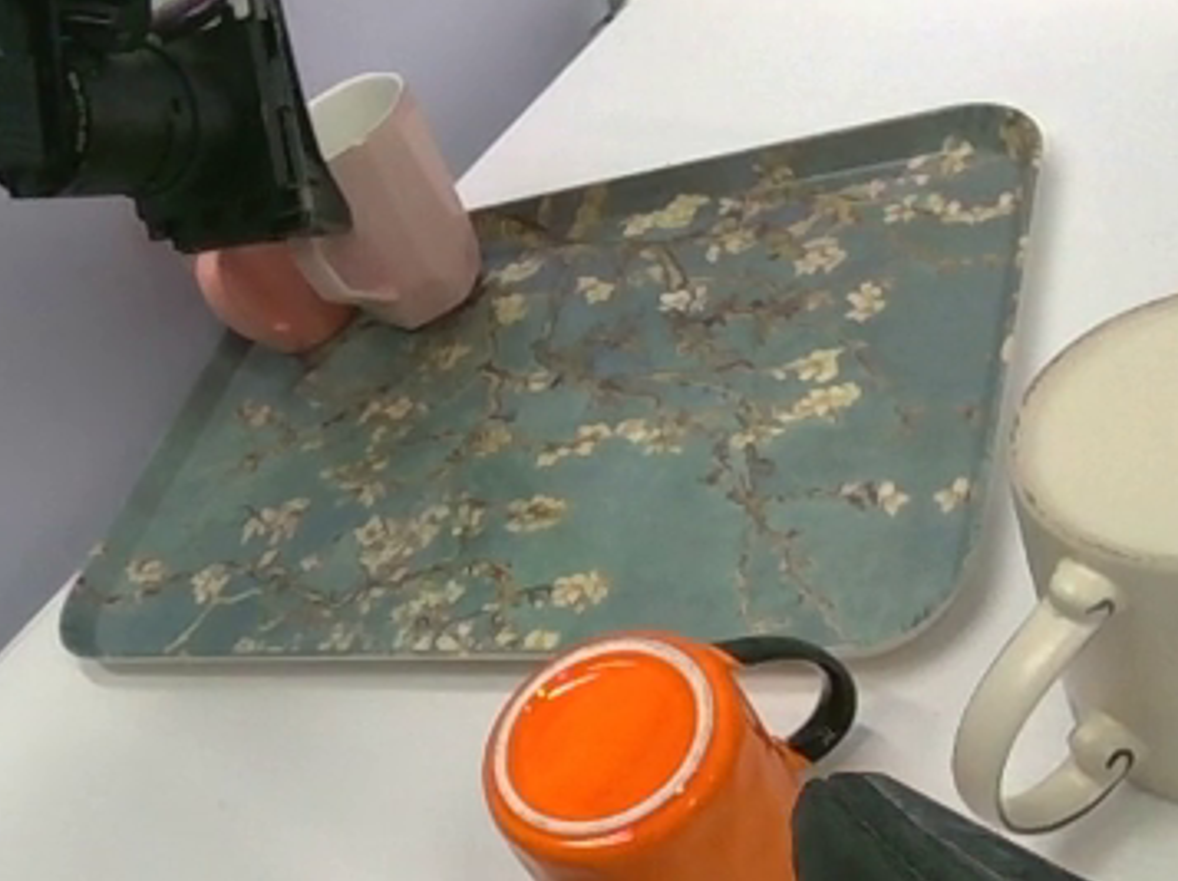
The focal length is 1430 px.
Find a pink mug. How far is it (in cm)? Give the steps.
Position in the image: (400, 265)
Opposite edges: (321, 94), (420, 325)
Size in the image = sqrt((420 - 321)^2 + (325 - 94)^2) = 251 px
True size ≈ 12.7 cm
Distance from the camera = focal length * true size / size in the image = 1430 * 12.7 / 251 = 72.4 cm
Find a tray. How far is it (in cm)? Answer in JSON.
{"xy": [674, 440], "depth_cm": 60.3}
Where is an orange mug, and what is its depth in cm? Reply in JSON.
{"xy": [645, 780], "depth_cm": 40.4}
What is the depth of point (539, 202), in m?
0.759
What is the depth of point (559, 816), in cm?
41.1
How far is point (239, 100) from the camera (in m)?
0.573
